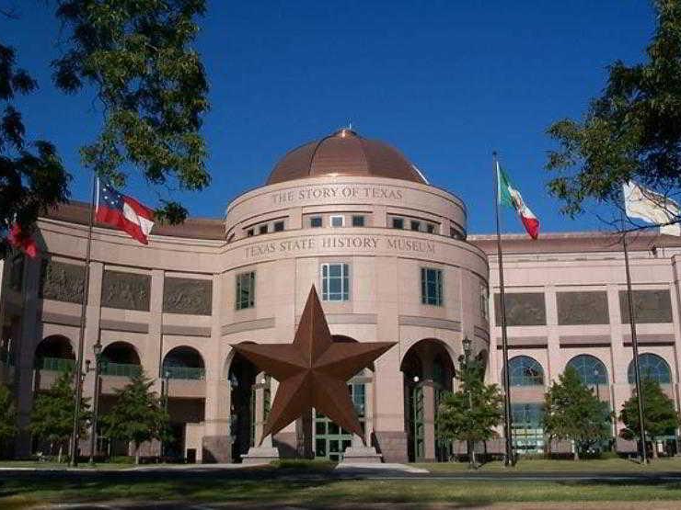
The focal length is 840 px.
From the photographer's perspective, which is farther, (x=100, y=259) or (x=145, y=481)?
(x=100, y=259)

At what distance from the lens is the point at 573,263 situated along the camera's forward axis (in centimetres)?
6918

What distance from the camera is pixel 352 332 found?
5317cm

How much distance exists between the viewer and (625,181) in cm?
2124

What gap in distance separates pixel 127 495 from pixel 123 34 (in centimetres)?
1049

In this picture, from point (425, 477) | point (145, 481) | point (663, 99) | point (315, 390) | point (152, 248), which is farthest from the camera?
point (152, 248)

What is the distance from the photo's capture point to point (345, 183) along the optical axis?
57.5m

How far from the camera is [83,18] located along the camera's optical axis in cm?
1938

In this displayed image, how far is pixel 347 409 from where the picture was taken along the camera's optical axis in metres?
34.7

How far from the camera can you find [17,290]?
53.4 metres

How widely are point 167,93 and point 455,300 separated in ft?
130

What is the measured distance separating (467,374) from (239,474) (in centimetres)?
2064

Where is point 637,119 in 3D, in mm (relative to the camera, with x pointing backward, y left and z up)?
(-20025, -7063, 3220)

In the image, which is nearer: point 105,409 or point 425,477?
point 425,477

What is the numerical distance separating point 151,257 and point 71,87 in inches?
1667

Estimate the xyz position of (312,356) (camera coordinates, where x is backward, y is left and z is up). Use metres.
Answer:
(-34.55, 1.16, -4.18)

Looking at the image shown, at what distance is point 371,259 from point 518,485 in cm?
3349

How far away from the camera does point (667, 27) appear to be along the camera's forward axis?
731 inches

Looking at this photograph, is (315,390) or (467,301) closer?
(315,390)

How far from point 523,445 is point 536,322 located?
9.98 m

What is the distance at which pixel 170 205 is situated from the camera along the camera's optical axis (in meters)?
20.6

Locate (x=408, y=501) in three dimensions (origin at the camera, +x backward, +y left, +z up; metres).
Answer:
(-16.92, -1.36, -4.98)

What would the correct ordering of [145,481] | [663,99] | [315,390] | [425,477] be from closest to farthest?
[663,99], [145,481], [425,477], [315,390]
